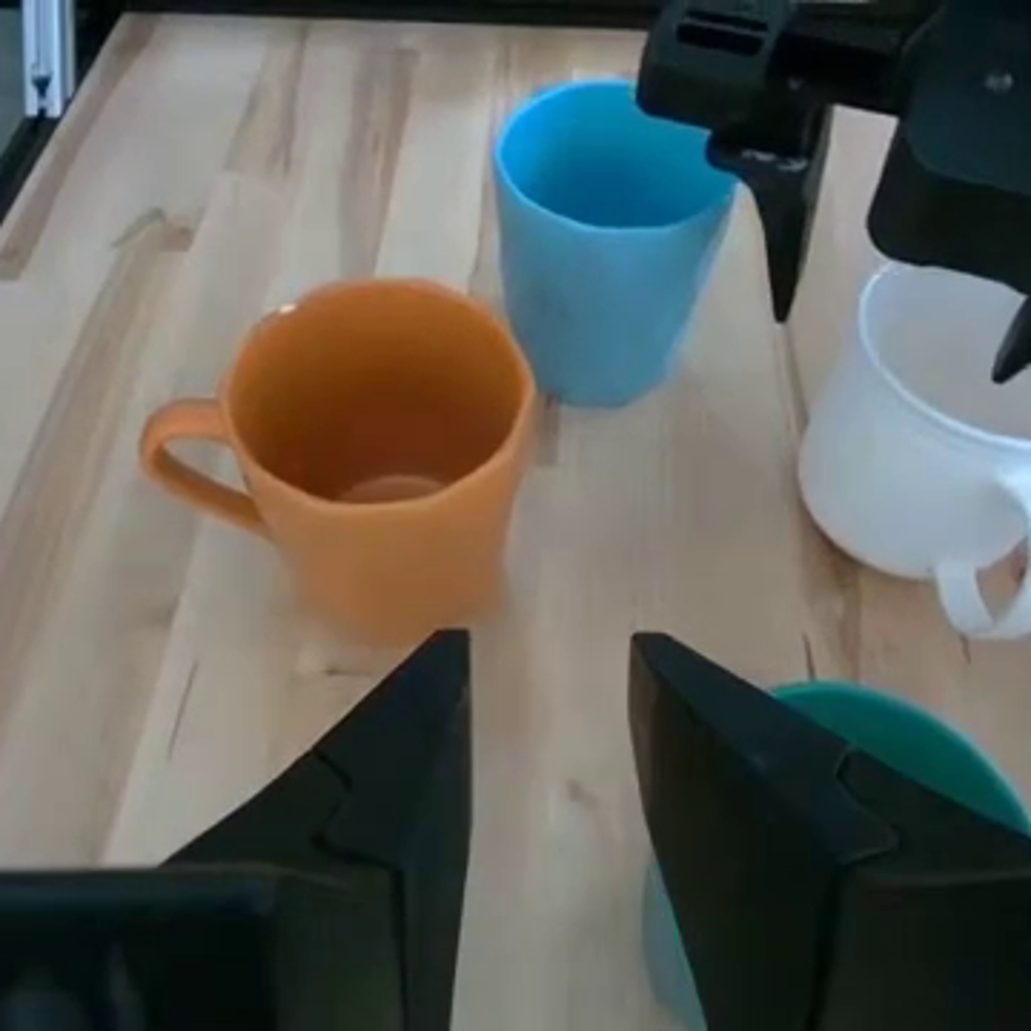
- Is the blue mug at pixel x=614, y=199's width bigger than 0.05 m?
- Yes.
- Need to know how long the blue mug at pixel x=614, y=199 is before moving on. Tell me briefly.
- around 0.120 m
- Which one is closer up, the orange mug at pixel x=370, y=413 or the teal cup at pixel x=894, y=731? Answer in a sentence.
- I'd say the teal cup.
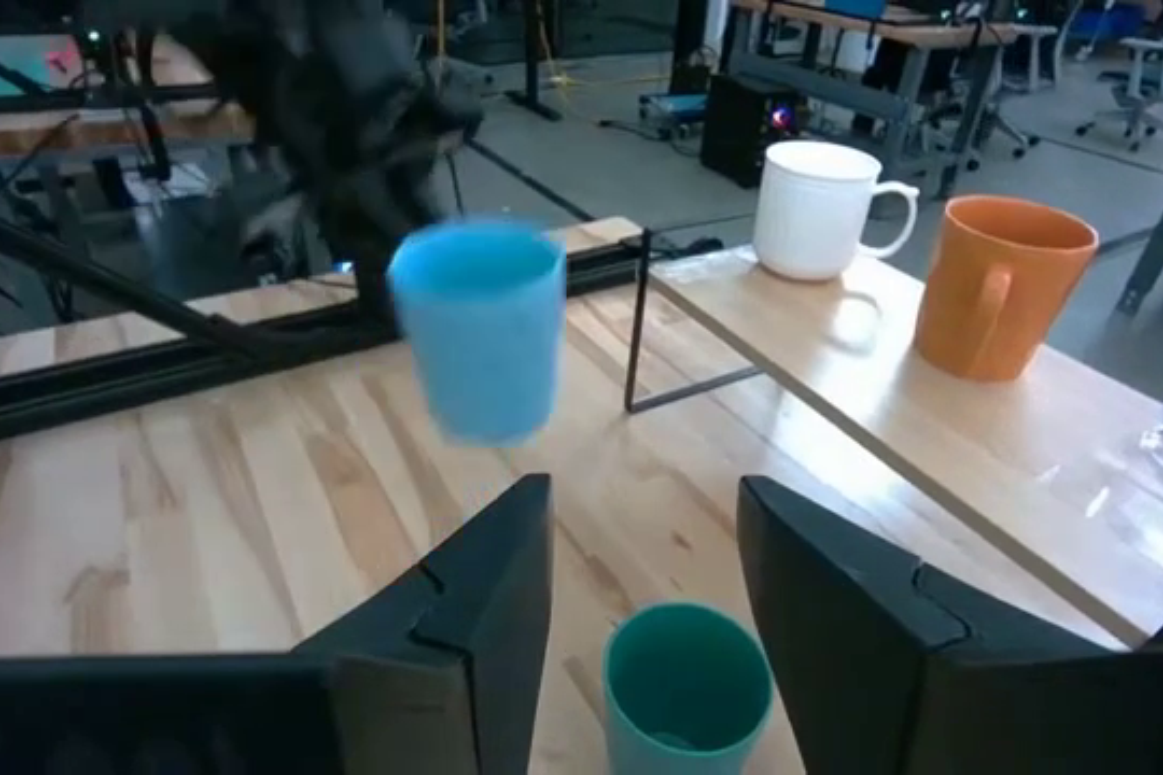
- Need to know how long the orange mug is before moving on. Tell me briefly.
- around 0.121 m
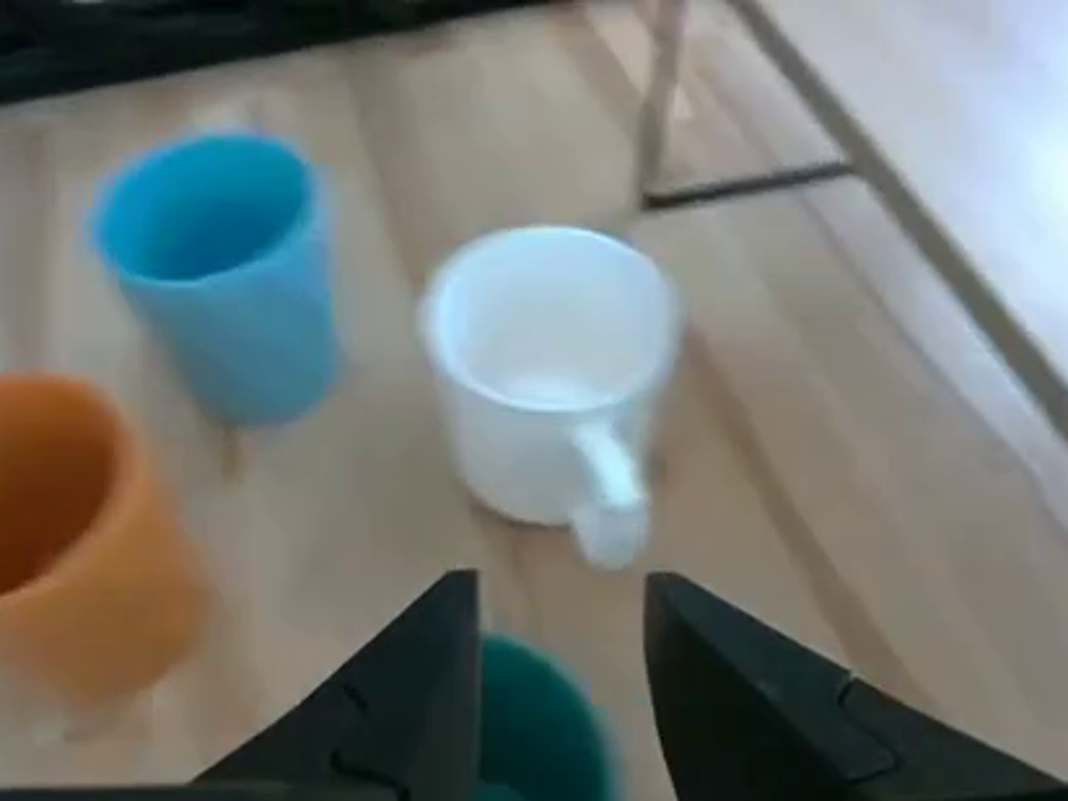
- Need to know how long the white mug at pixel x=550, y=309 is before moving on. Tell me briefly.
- around 0.111 m
